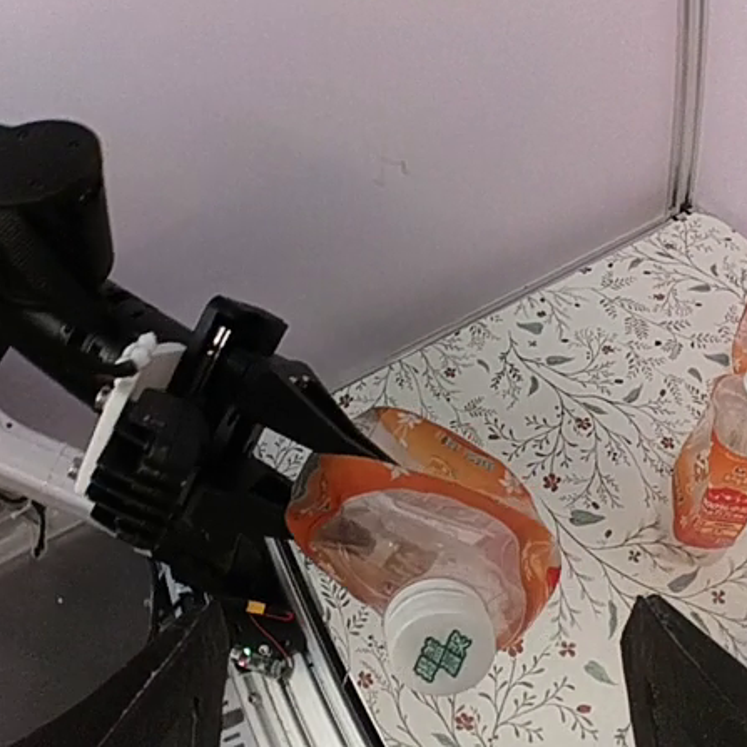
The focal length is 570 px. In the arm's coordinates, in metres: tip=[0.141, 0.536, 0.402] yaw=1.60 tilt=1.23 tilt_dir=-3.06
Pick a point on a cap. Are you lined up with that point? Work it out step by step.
Cap: at (438, 622)
Where the gripper would land if lowered straight down: (457, 688)
Error right in the image ≈ -0.003 m
Error up in the image ≈ 0.016 m
Image right, in the arm's axes = (cos(yaw), sin(yaw)) = (cos(1.60), sin(1.60)) = (-0.029, 1.000)
Image up, in the arm's axes = (-sin(yaw), cos(yaw)) = (-1.000, -0.029)
Move = error right · image right + error up · image up = -0.003 · (-0.029, 1.000) + 0.016 · (-1.000, -0.029) = (-0.016, -0.003) m
New position = tip + move = (0.141, 0.536) + (-0.016, -0.003) = (0.125, 0.533) m
Length of the move = √((-0.016)² + (-0.003)²) = 0.016 m
Lined up (within 0.02 m)? 0.016 < 0.02, so yes
